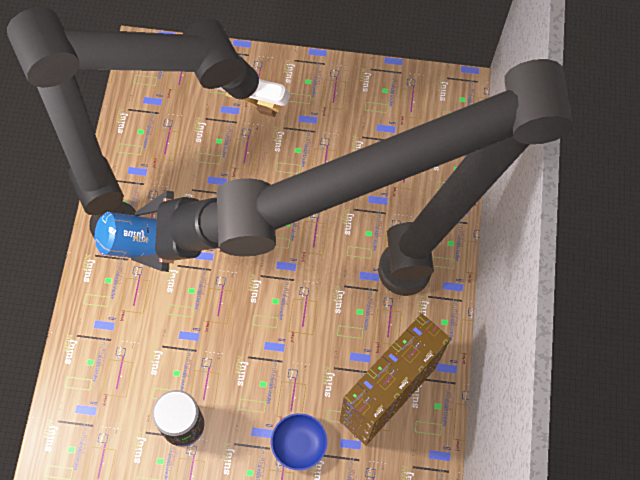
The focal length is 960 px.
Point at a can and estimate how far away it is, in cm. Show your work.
Location: (178, 418)
Edges: (158, 428), (198, 408)
Apparent span = √((198 − 158)² + (428 − 408)²) = 45 px
Physical span ≈ 7.0 cm
Distance = focal length × physical span ÷ apparent span = 960 × 7.0 ÷ 45 = 149.3 cm
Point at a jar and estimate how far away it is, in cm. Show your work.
Location: (125, 235)
Edges: (124, 256), (128, 215)
Apparent span = √((128 − 124)² + (256 − 215)²) = 41 px
Physical span ≈ 6.3 cm
Distance = focal length × physical span ÷ apparent span = 960 × 6.3 ÷ 41 = 147.5 cm
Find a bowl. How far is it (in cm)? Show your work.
Location: (299, 441)
Edges: (299, 413), (299, 469)
Apparent span = 469 − 413 = 56 px
Physical span ≈ 9.3 cm
Distance = focal length × physical span ÷ apparent span = 960 × 9.3 ÷ 56 = 159.4 cm
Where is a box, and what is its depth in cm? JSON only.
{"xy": [393, 379], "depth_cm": 148.2}
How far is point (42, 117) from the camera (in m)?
2.658
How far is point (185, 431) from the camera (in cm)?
153.7
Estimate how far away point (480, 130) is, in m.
1.182
